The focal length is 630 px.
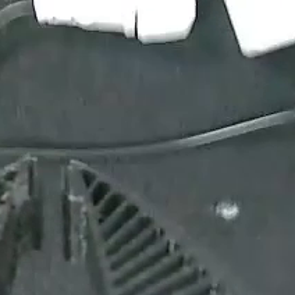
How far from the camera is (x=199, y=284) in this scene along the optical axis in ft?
0.321

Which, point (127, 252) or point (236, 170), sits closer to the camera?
point (127, 252)

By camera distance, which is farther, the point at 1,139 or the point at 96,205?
the point at 1,139

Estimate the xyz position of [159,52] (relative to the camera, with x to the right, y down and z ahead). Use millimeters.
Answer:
(5, -38, 253)

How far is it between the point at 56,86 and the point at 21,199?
5.35 inches

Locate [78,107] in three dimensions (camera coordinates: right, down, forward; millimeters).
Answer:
(-27, -16, 251)

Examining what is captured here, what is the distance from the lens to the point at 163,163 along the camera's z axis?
0.835 feet

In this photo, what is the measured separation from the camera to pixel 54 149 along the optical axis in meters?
0.251

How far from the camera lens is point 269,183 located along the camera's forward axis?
0.847ft

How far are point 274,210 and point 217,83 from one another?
0.055 metres

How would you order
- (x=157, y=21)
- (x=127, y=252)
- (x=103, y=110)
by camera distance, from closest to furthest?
(x=127, y=252)
(x=157, y=21)
(x=103, y=110)

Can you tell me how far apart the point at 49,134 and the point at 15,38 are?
0.041m

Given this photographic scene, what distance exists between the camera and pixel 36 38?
0.249 metres

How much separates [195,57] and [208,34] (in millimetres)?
11

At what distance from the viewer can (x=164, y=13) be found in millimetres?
229

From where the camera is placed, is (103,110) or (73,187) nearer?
(73,187)

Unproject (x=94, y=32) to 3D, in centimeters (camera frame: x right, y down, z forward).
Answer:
(-2.1, -4.6, 25.0)

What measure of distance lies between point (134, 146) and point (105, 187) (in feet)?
0.424

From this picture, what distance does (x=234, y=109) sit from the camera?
25.6 cm

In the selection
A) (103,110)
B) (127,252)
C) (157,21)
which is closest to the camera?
(127,252)

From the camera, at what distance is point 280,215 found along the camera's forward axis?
10.20 inches

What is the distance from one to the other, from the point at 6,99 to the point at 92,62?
0.038 meters

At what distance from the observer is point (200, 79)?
254mm
